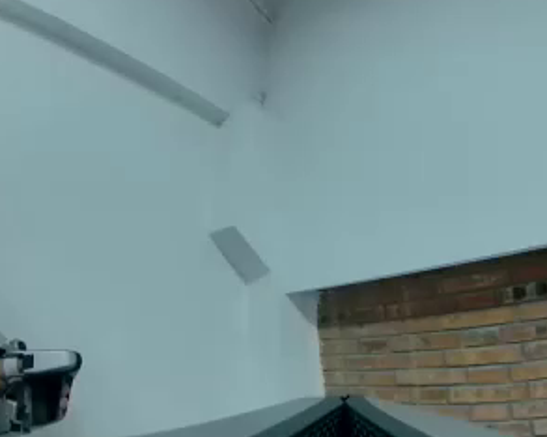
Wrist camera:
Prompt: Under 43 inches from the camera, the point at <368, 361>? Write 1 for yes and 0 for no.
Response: 1

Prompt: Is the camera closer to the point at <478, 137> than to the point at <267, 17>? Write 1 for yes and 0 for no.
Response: 1

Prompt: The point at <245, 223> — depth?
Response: Somewhere near 38.4 inches.

